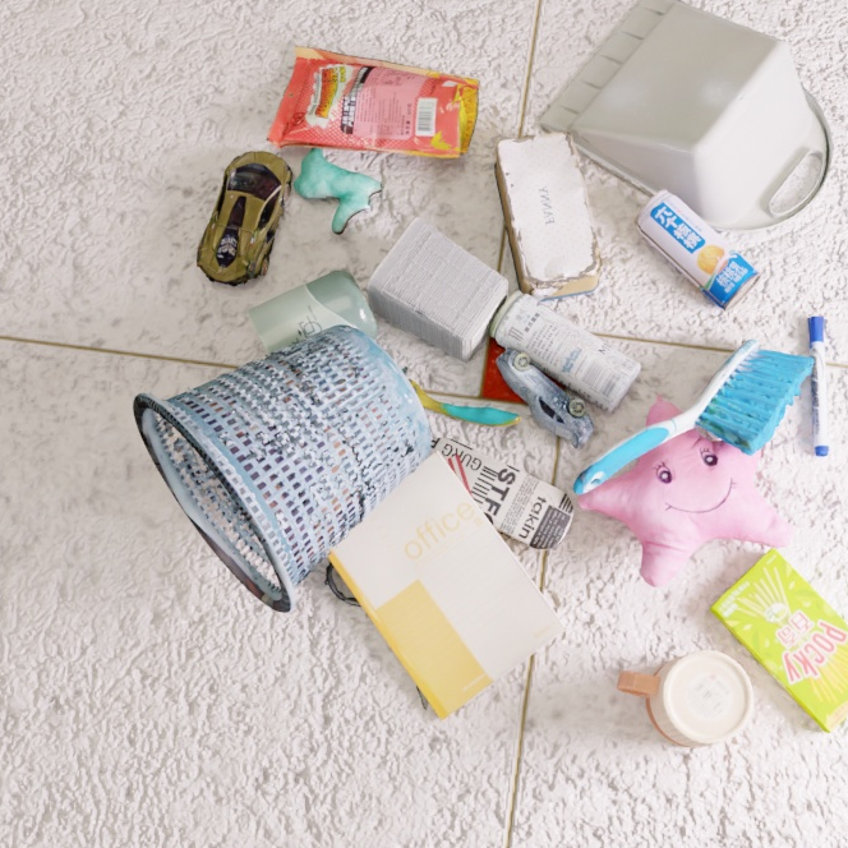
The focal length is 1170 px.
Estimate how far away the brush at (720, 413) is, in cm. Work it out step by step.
Opposite edges: (578, 495), (761, 349)
Real size parallel to the image plane ≈ 21.6 cm
Size in pixels = √((761 - 578)² + (495 - 349)²) = 234 px
Depth = focal length · real size / size in pixels = 1170 · 21.6 / 234 = 108.0 cm
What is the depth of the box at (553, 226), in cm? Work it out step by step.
Opposite edges: (533, 136), (565, 296)
Real size parallel to the image plane ≈ 16.8 cm
Size in pixels = √((565 - 533)² + (296 - 136)²) = 163 px
Depth = focal length · real size / size in pixels = 1170 · 16.8 / 163 = 120.6 cm
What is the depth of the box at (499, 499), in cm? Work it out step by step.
Opposite edges: (434, 448), (573, 515)
Real size parallel to the image plane ≈ 14.7 cm
Size in pixels = √((573 - 434)² + (515 - 448)²) = 154 px
Depth = focal length · real size / size in pixels = 1170 · 14.7 / 154 = 111.7 cm
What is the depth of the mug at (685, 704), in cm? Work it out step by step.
Opposite edges: (617, 688), (752, 688)
Real size parallel to the image plane ≈ 12.0 cm
Size in pixels = 752 - 617 = 135 px
Depth = focal length · real size / size in pixels = 1170 · 12.0 / 135 = 104.0 cm
